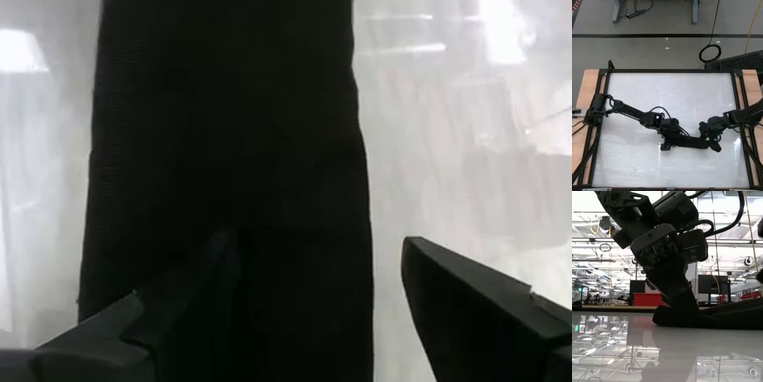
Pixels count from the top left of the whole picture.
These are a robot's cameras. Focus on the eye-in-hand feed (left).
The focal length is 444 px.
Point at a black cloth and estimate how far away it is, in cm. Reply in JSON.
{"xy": [227, 143], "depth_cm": 11.0}
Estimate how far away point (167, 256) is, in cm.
10.3
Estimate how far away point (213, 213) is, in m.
0.107
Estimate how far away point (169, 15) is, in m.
0.113
